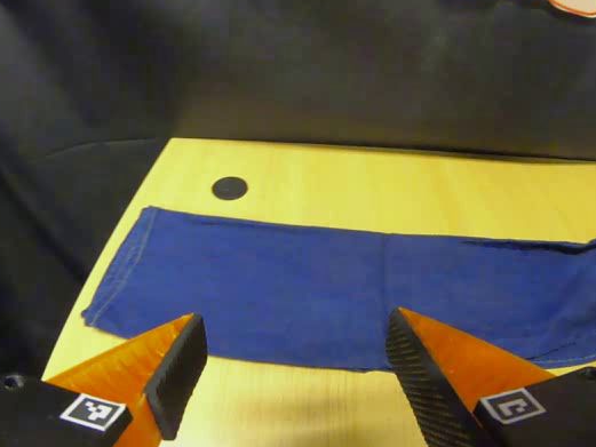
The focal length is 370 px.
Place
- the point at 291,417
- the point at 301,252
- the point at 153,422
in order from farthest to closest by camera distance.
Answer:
the point at 301,252, the point at 291,417, the point at 153,422

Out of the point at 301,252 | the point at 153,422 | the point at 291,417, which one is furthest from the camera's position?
the point at 301,252

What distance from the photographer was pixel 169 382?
0.344 feet

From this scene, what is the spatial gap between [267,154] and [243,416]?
443 mm

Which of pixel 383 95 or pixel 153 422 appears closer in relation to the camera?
pixel 153 422

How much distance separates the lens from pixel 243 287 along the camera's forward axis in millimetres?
402

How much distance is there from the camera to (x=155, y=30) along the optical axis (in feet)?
1.349

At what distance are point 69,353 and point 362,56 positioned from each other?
1.791 feet

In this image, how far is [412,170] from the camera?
56.1cm

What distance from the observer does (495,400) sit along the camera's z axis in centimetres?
7.2

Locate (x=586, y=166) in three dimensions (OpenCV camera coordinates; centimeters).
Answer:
(59.7, -10.5, 57.7)

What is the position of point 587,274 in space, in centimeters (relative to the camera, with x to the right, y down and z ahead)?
(38.8, 9.8, 37.9)

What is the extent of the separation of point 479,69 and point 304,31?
0.266 metres

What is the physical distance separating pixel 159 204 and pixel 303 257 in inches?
8.73

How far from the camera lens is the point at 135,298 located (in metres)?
0.373

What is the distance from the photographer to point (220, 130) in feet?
1.849

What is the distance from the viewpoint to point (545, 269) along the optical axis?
1.308 ft

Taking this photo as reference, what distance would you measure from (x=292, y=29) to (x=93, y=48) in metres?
0.304

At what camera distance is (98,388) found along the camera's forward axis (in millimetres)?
86

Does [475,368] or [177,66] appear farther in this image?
[177,66]

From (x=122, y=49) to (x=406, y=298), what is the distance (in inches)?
21.15

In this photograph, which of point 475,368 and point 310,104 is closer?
point 475,368

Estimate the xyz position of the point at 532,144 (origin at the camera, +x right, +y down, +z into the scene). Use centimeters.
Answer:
(42.7, -14.5, 55.1)
